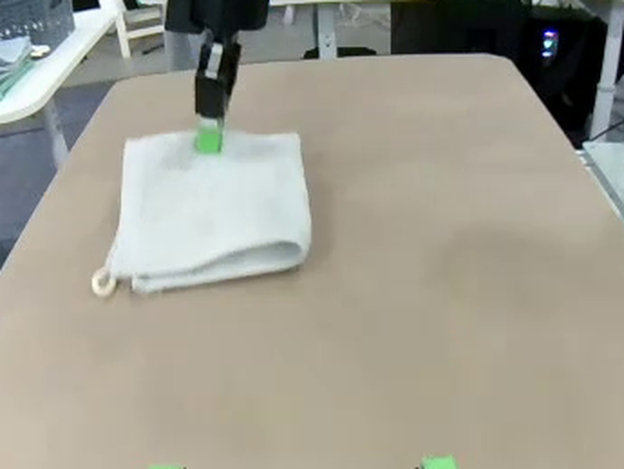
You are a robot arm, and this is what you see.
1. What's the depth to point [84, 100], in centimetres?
Depth: 333.2 cm.
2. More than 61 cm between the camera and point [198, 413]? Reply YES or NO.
NO
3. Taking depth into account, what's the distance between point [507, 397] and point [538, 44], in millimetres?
I get 2010 mm.
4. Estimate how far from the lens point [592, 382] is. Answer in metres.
It's roughly 0.425 m from the lens.
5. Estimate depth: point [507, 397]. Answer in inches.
It's roughly 16.5 in from the lens.
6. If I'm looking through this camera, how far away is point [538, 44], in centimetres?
Looks like 215.0 cm.
